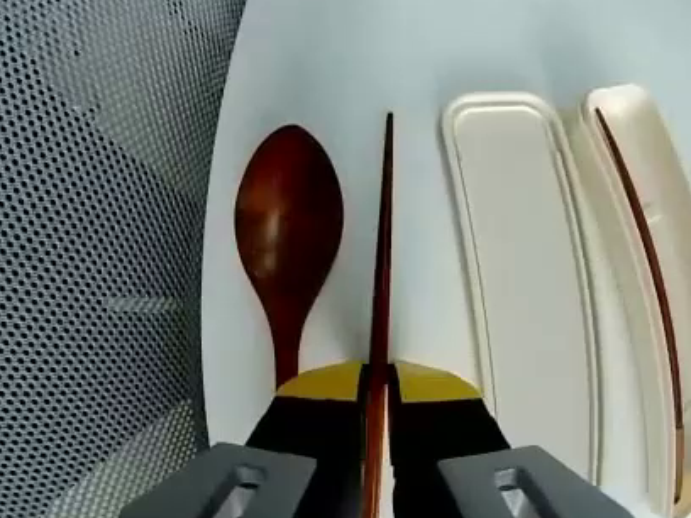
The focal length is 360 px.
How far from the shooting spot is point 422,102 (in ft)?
0.46

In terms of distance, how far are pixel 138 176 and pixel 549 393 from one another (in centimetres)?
19.2

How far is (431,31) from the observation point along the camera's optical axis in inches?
5.72

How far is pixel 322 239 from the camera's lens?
12.8cm

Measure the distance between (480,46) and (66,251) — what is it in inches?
7.95

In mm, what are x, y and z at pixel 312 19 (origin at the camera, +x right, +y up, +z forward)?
(-19, 118, 149)

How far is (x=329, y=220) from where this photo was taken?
0.13 metres

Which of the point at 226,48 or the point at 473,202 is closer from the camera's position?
the point at 473,202

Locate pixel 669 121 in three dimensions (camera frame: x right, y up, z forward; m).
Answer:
(0.189, 0.072, 0.133)

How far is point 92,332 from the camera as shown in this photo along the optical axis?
0.11m

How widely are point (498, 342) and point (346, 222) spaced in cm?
7.5

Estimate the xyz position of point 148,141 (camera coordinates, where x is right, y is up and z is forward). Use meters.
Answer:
(-0.087, 0.047, 0.133)

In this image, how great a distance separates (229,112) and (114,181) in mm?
60

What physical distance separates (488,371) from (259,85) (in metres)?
0.15

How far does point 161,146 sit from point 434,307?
5.24 inches

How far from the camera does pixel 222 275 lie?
136 mm

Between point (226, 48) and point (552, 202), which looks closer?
point (552, 202)

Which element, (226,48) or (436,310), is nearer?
(436,310)

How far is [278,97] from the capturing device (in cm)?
14.4

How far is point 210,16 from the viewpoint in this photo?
147 mm

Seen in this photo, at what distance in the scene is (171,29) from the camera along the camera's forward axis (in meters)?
0.13
